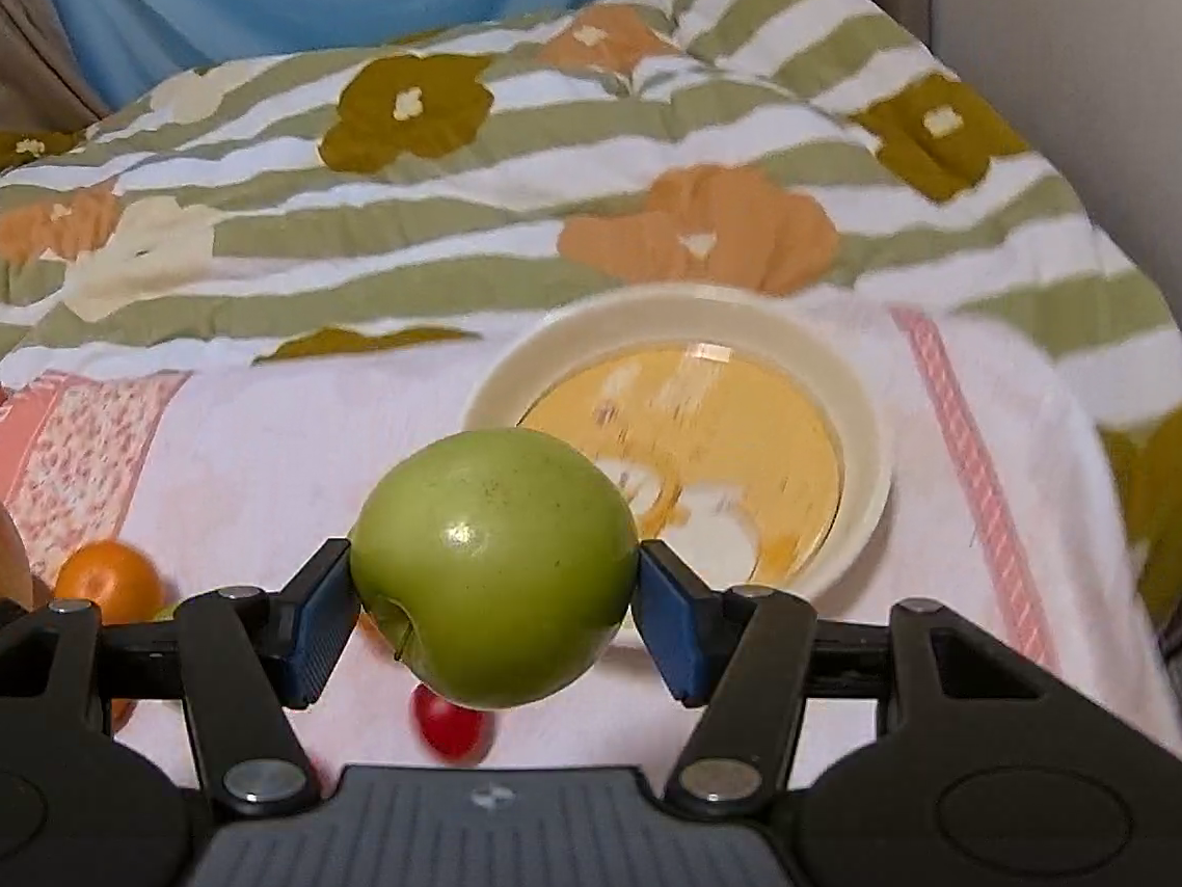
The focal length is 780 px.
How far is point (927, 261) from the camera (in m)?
0.652
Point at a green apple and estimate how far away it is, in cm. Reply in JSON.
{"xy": [493, 564], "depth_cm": 11.7}
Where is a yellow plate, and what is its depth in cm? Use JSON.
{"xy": [863, 407], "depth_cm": 32.5}
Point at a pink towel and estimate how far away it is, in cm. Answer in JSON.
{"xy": [291, 460], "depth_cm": 41.7}
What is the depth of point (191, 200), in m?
1.015
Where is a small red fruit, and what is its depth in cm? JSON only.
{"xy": [448, 725], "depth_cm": 27.6}
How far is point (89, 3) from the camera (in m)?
1.395
